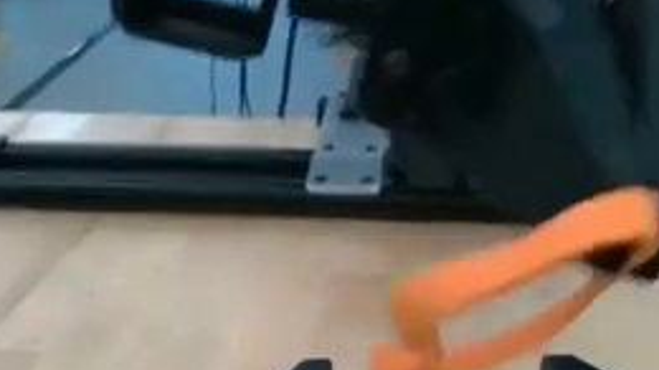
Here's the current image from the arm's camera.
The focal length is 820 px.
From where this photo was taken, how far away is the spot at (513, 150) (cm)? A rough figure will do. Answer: 13 cm
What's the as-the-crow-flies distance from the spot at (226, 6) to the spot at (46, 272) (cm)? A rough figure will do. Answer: 36 cm
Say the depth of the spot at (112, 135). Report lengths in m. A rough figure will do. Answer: 0.66 m
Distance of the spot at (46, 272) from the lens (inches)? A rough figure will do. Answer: 20 in
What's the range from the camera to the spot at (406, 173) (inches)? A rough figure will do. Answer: 22 in
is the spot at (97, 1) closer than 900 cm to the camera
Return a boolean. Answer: True
